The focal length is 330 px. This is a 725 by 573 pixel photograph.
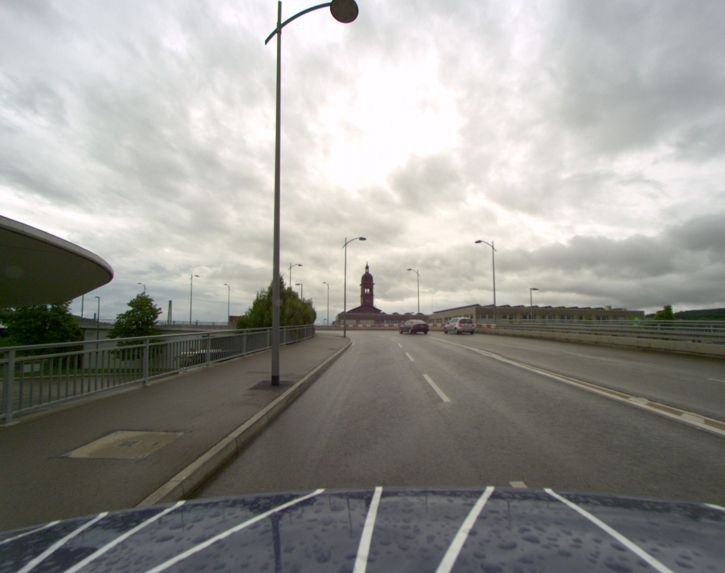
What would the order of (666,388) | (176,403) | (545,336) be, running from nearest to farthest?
(176,403)
(666,388)
(545,336)

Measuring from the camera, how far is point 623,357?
11608mm

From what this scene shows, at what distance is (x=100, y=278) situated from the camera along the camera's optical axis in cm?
1575

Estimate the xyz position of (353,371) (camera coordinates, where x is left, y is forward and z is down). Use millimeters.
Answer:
(238, 10385, 2745)

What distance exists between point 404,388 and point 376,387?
0.70 m

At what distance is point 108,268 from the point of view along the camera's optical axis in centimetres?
1499

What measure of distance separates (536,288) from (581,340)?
49.5ft

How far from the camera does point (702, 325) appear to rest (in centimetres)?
1088

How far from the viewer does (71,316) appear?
45468mm

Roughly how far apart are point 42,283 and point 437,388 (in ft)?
55.0

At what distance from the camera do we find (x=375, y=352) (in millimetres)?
16673

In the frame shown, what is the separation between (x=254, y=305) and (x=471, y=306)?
5801 cm

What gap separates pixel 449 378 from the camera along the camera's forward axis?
863cm

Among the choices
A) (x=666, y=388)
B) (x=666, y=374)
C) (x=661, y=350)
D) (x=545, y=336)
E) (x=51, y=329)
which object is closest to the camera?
(x=666, y=388)

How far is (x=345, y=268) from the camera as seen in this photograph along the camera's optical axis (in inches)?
1118

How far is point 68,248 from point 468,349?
16.1m

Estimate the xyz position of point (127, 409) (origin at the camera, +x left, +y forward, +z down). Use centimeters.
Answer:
(395, 561, 209)

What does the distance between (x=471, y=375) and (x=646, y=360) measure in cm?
747

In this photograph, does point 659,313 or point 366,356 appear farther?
point 659,313

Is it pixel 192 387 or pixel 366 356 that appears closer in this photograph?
pixel 192 387

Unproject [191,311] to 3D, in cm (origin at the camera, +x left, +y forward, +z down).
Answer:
(2598, 5204, 404)

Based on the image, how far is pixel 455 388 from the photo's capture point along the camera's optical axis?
7.36 meters
